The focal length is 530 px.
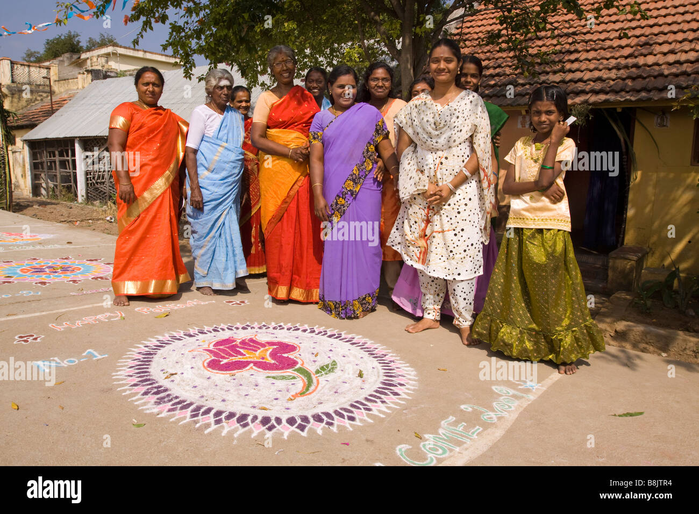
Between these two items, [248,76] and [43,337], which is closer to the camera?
[43,337]

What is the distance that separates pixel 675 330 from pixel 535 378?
1.45m

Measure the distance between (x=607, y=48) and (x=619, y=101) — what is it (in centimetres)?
168

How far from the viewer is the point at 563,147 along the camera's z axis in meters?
3.45

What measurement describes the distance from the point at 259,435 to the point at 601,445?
163 cm

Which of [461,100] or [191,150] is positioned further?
[191,150]

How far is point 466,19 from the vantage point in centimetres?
1130

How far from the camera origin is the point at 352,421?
2695mm

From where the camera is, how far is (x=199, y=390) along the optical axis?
3002mm

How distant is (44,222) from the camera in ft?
36.2

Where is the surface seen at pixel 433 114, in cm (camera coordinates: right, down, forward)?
(61, -104, 385)

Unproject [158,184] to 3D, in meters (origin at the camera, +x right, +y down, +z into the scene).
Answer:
(-1.75, -0.67, 4.87)

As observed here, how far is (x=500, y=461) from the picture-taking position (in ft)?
7.82

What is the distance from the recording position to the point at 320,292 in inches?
185

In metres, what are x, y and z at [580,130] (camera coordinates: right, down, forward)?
(4.14, -2.26, 9.48)

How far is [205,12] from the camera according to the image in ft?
25.5

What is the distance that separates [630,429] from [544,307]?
38.8 inches

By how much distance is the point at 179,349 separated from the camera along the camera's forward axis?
3623 millimetres

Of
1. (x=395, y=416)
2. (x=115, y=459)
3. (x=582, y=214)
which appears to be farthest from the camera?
(x=582, y=214)

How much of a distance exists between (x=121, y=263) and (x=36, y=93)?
25218 millimetres

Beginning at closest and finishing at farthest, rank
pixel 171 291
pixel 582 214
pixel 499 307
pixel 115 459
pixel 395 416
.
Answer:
pixel 115 459 < pixel 395 416 < pixel 499 307 < pixel 171 291 < pixel 582 214

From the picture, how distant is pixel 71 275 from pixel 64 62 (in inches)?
1054

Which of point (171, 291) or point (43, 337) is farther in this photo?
point (171, 291)
